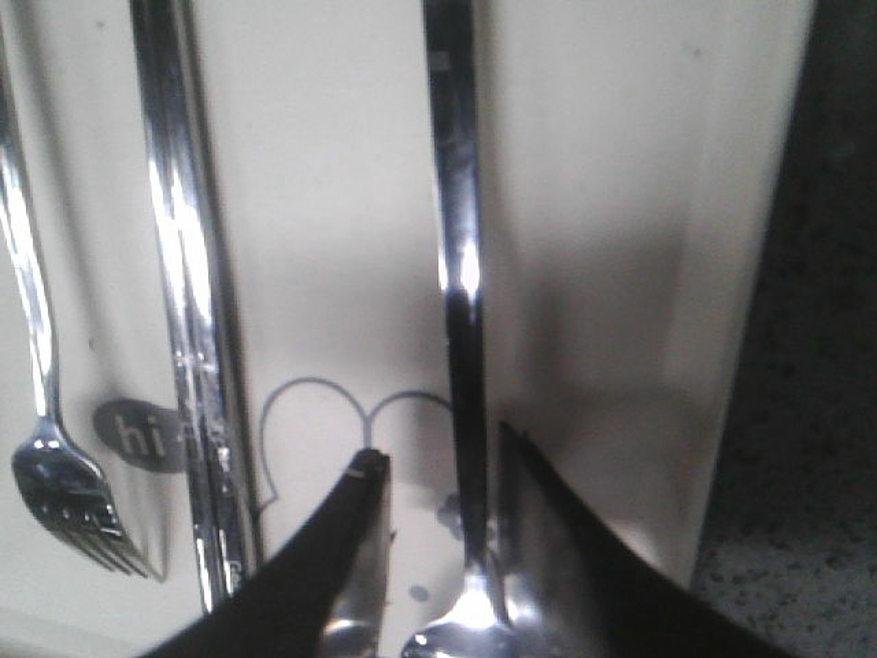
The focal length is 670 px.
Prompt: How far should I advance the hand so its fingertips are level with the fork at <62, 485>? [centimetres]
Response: 2.7 cm

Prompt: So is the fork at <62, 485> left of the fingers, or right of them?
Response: Left

